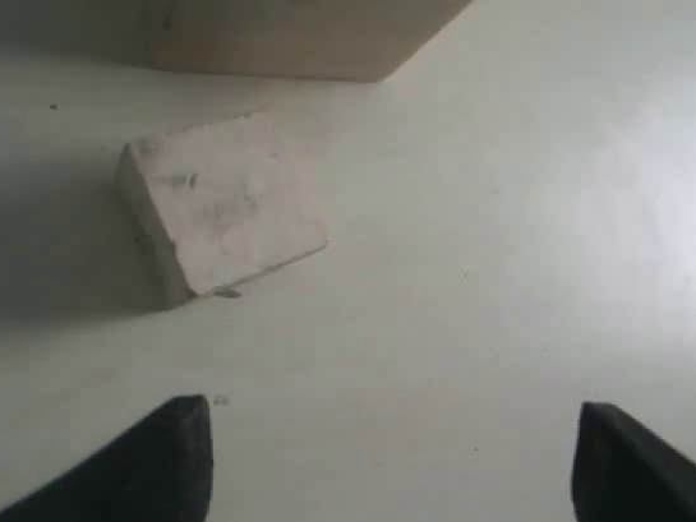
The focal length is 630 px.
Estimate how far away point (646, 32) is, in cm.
30.5
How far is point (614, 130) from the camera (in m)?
0.285
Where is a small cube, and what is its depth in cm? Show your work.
Pixel: (216, 198)
Opposite edges: (188, 129), (251, 277)
Size in the image = √((251 - 188)² + (277 - 129)²) = 161 px
Real size ≈ 3.9 cm
Distance from the camera = focal length × real size / size in the image = 630 × 3.9 / 161 = 15.3 cm
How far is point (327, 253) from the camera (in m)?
0.210
